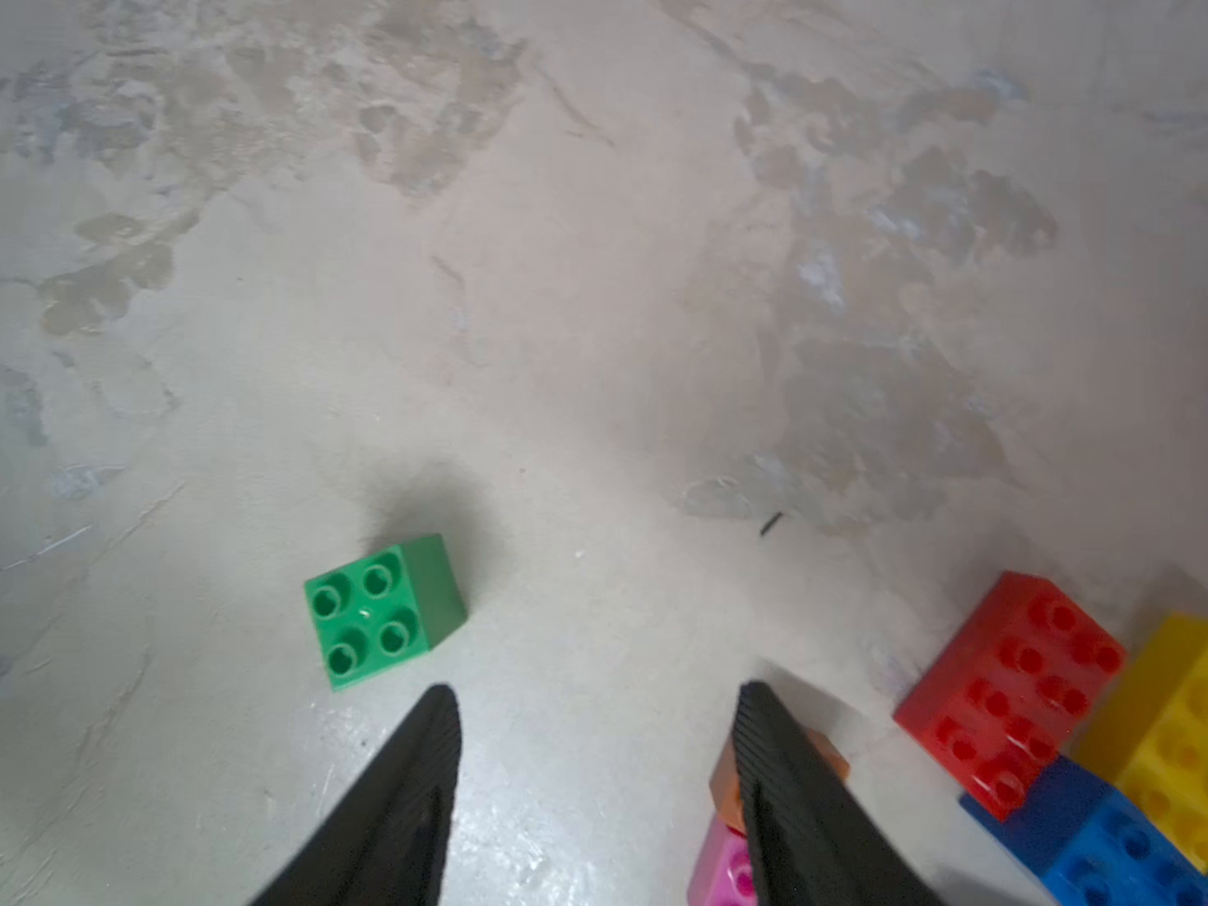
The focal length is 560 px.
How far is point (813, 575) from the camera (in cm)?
20.2
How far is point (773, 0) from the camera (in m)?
0.235
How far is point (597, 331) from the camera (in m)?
0.218
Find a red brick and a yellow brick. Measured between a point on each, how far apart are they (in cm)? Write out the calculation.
Red brick: at (1013, 686), depth: about 17.4 cm
Yellow brick: at (1201, 731), depth: about 16.9 cm
Offset in the image plane: about 5.5 cm
Depth offset = 17.4 - 16.9 = 0.5 cm
Distance = sqrt(offset in the image plane^2 + depth offset^2) = sqrt(5.5^2 + 0.5^2) = 5.5 cm
